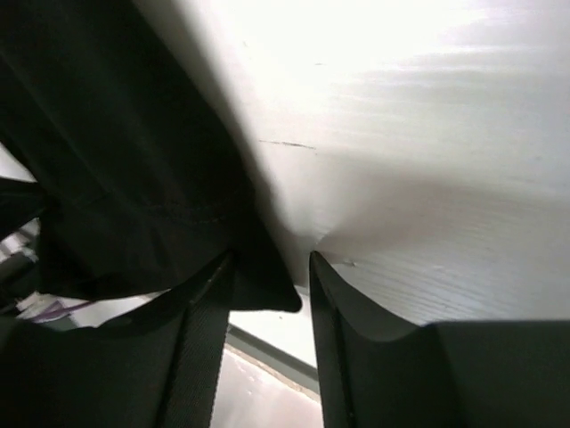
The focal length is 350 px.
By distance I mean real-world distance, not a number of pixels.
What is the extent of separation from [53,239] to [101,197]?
129 mm

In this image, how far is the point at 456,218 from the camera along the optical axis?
3.94 inches

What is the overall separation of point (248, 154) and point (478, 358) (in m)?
0.115

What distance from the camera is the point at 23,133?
0.235 metres

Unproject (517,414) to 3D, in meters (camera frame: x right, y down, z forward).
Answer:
(0.019, 0.016, 0.028)

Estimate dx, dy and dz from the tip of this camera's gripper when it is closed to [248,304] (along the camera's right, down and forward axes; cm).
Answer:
(-1.2, 2.6, 2.6)

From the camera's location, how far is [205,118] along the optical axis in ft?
0.419

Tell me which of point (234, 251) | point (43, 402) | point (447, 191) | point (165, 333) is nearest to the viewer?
point (43, 402)

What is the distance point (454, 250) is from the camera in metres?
0.107

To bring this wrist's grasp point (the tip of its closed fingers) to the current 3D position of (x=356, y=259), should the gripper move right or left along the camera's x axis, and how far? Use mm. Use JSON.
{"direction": "right", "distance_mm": 34}

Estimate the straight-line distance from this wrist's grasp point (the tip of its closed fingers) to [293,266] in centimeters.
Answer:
1.9

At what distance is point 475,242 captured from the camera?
0.101 m

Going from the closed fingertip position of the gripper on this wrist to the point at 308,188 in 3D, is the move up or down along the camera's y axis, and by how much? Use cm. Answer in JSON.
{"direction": "up", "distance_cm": 2.8}

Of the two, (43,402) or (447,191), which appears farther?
(447,191)

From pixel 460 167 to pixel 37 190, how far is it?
0.321m

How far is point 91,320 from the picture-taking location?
2.024ft

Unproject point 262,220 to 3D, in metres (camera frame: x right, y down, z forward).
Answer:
(-0.010, 0.001, 0.154)

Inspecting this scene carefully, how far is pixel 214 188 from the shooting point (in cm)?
13.7

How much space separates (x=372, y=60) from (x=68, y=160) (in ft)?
0.726

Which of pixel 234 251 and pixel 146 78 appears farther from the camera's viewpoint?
pixel 234 251

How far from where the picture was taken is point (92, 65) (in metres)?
0.123

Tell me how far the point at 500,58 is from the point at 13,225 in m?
0.351

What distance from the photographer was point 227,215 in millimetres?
144

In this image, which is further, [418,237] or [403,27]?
[418,237]

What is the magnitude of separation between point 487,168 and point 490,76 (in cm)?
2.3

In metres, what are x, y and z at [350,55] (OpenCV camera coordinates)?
(0.017, -0.042, 0.089)

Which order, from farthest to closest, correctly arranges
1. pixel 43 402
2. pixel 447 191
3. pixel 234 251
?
pixel 234 251, pixel 447 191, pixel 43 402
